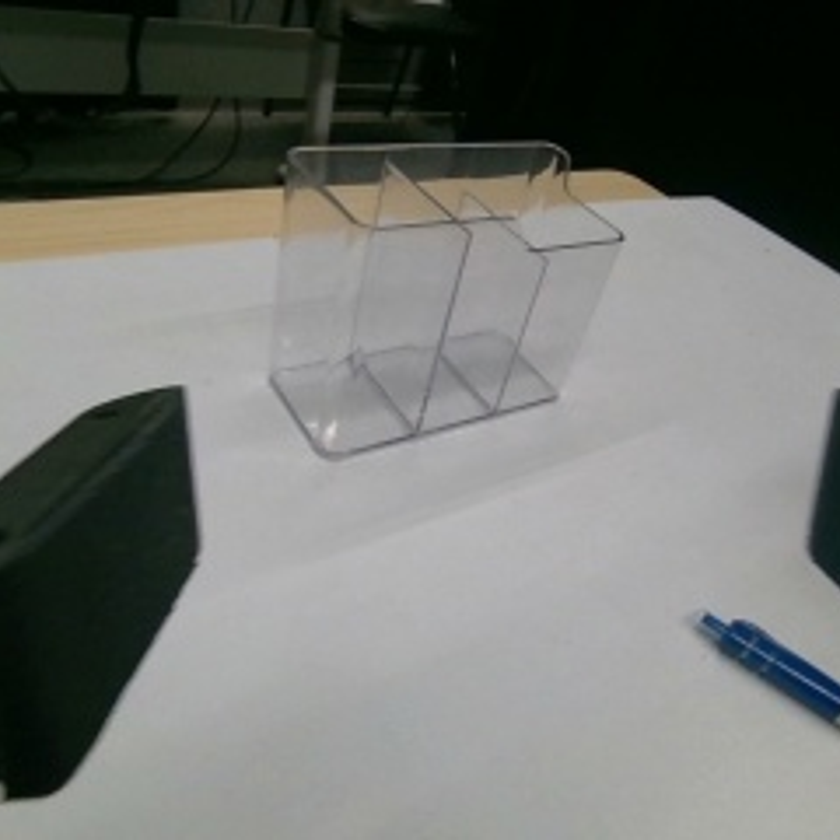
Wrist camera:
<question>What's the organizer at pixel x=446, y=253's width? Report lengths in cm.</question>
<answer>13.2 centimetres</answer>
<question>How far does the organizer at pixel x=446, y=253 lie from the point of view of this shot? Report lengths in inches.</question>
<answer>10.2 inches</answer>
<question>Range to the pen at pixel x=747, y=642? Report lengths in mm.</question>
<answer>266 millimetres</answer>
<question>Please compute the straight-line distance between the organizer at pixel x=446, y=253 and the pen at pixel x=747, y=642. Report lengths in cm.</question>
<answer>17.2 centimetres</answer>
